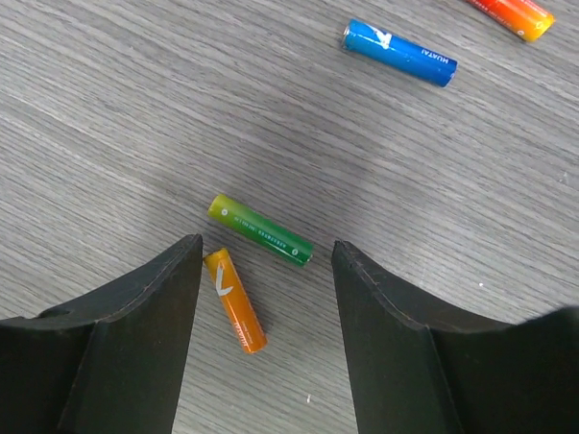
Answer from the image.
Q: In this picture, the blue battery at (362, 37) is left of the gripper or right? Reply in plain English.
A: That's right.
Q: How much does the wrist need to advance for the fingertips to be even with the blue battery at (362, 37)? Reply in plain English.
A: 2.0 inches ahead.
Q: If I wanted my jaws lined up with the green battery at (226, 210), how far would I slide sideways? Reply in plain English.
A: 0.6 inches to the left, more or less.
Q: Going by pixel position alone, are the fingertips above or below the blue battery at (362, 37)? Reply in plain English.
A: The fingertips appear below the blue battery at (362, 37) in the picture.
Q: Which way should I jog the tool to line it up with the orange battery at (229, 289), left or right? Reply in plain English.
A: Left, no doubt.
